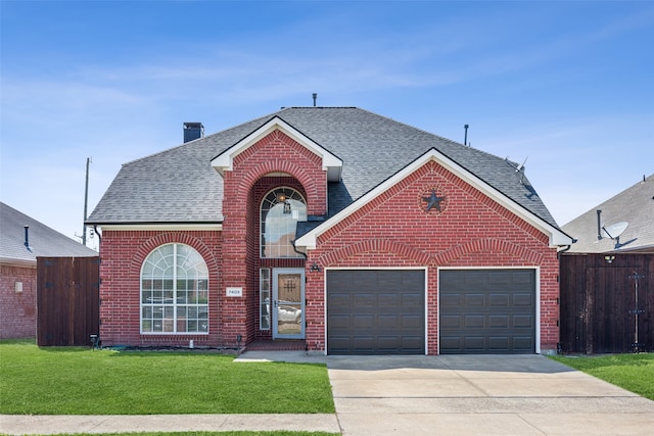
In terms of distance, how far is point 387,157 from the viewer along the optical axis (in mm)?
17844

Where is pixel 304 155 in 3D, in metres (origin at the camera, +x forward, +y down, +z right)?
(14.64, -1.70, -0.63)

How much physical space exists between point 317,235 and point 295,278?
313 centimetres

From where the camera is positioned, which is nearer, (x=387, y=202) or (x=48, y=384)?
(x=48, y=384)

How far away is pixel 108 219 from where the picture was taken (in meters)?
15.2

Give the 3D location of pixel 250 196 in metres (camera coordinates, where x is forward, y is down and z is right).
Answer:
(15.89, -0.64, -2.26)

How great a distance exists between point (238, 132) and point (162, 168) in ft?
10.2

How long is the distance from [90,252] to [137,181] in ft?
49.6

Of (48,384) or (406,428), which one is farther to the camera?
(48,384)

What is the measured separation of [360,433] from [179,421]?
8.69ft

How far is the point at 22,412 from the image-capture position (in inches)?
332

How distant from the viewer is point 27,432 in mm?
7465

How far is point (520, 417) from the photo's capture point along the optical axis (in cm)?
818

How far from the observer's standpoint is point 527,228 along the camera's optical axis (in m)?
13.5

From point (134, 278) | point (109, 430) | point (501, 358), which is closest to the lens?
point (109, 430)

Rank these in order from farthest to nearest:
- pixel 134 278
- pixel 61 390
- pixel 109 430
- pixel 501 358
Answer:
pixel 134 278
pixel 501 358
pixel 61 390
pixel 109 430

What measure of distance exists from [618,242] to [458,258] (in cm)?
1077

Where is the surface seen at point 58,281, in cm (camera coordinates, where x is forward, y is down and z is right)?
(1569, 186, -786)

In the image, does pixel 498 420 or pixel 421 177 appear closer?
pixel 498 420

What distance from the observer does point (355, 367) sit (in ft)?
39.4

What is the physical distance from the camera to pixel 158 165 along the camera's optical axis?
1780cm

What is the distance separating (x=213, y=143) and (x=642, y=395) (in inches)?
575

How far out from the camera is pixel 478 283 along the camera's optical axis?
44.7 ft
